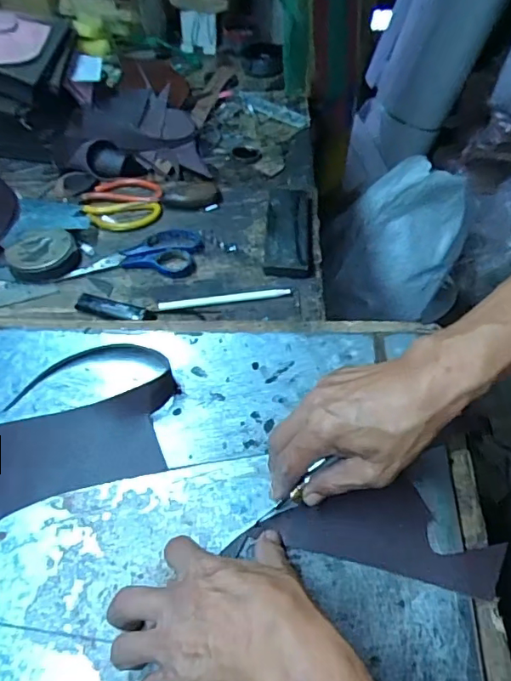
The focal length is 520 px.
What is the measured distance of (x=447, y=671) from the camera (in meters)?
0.335

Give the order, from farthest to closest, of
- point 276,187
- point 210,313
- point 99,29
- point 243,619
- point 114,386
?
1. point 99,29
2. point 276,187
3. point 210,313
4. point 114,386
5. point 243,619

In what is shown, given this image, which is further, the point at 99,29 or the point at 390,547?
the point at 99,29

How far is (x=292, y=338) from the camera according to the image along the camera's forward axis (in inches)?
19.46

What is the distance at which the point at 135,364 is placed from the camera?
0.486 m

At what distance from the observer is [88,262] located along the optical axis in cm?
61.5

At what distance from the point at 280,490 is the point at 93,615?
15.6 cm

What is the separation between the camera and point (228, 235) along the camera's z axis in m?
0.633

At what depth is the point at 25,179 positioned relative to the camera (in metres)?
0.724

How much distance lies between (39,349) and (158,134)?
0.418m

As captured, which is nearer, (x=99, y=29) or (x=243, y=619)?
(x=243, y=619)

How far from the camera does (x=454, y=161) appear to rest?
1714 millimetres

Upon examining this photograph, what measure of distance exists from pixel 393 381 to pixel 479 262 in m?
1.307

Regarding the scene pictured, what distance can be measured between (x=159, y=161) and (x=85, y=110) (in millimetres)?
124

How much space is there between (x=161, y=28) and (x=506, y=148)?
45.55 inches

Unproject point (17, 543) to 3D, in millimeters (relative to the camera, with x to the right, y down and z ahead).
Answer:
(-180, 154, 392)

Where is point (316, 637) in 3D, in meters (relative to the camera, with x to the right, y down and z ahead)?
(0.030, 0.146, 0.253)

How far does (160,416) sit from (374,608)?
0.229 meters

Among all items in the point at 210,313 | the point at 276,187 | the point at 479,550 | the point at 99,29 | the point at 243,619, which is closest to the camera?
the point at 243,619

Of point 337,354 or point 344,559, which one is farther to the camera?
point 337,354

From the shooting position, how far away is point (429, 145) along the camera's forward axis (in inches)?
75.41

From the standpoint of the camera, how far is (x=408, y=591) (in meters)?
0.365

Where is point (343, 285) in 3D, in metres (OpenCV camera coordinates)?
(0.201, -0.127, 1.187)
